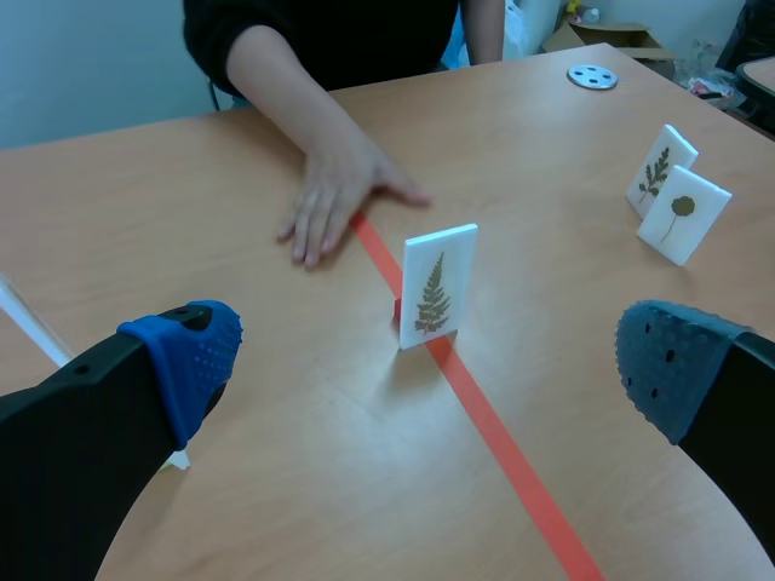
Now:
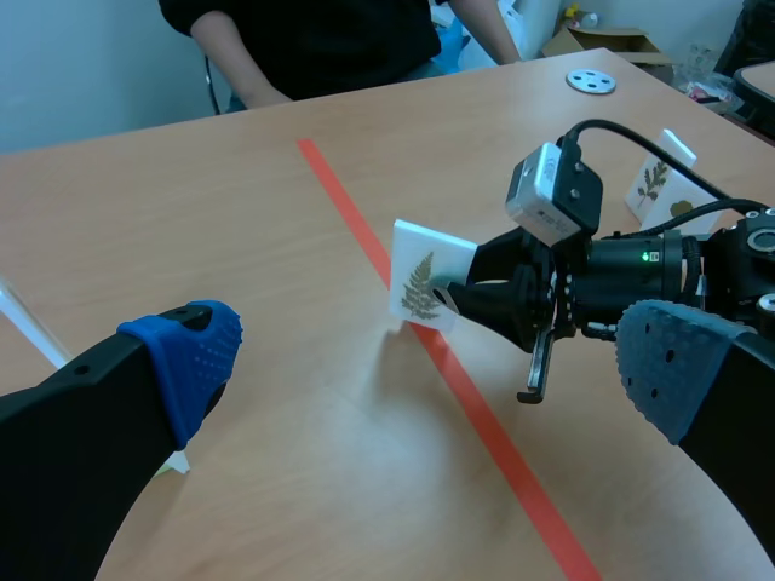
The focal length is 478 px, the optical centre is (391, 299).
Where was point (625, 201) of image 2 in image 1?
[626, 197]
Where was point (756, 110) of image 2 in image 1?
[758, 106]
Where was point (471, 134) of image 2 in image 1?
[472, 131]
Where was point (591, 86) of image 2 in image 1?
[592, 81]
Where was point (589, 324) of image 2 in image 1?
moved
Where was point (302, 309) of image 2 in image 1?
[302, 306]
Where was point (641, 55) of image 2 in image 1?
[642, 50]
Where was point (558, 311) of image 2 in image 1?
moved
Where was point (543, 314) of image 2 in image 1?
moved
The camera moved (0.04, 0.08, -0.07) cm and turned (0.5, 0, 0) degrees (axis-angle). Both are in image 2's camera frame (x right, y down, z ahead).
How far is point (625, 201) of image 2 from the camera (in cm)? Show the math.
Same point in image 1: (626, 197)
Lens distortion: small
With the camera's turn undone = (626, 197) rotated by (-0.5, 0, 0) degrees = (626, 201)
Shift in x = 626 - 625 = 1 px, too small to triangulate
Estimated depth ≈ 54.0 cm
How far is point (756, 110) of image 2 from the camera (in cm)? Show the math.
Same point in image 1: (758, 106)
Lens distortion: small
With the camera's turn undone = (758, 106) rotated by (-0.5, 0, 0) degrees = (757, 111)
Shift in x = 757 - 756 = 1 px, too small to triangulate
Estimated depth ≈ 76.2 cm
